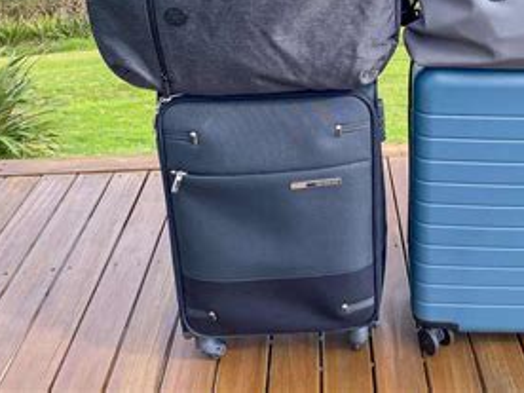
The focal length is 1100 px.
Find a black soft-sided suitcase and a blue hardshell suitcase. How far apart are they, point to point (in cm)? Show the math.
Black soft-sided suitcase: at (274, 213), depth ≈ 199.7 cm
Blue hardshell suitcase: at (517, 198), depth ≈ 203.1 cm
Gap in the image plane ≈ 44.5 cm
Depth gap = 203.1 - 199.7 = 3.4 cm
Distance = sqrt(gap in the image plane^2 + depth gap^2) = sqrt(44.5^2 + 3.4^2) = 44.6 cm
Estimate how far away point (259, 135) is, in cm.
194.5
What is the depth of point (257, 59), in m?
1.879
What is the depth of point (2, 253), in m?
2.489
